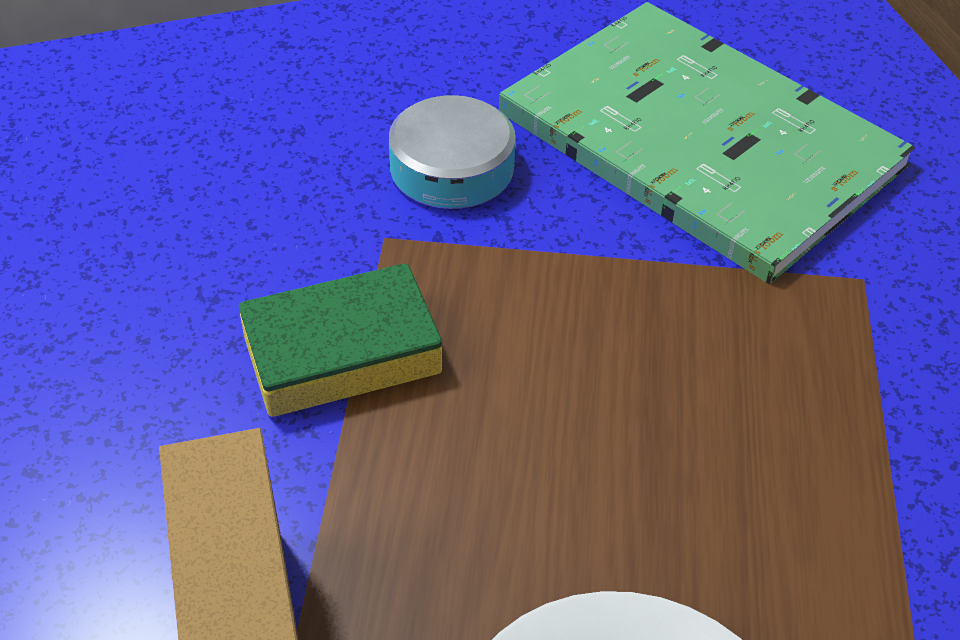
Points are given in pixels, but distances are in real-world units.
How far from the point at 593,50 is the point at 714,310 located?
0.25 meters

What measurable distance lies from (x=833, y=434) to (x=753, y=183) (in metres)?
0.20

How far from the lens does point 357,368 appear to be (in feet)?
2.34

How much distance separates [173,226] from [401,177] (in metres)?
0.15

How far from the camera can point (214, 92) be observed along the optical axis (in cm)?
92.1

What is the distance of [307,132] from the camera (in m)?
0.89

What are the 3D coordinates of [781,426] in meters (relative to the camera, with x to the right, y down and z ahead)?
(0.173, 0.061, 0.724)

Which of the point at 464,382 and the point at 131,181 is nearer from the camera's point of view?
the point at 464,382

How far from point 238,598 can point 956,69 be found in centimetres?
213.4

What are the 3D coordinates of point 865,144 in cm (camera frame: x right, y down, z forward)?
(26.5, -12.1, 86.8)

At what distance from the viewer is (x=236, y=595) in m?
0.54

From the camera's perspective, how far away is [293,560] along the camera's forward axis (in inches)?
25.99

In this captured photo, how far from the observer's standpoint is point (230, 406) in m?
0.73

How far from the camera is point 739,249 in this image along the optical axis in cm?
80.3

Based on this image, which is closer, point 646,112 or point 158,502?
point 158,502

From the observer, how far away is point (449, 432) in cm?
71.7
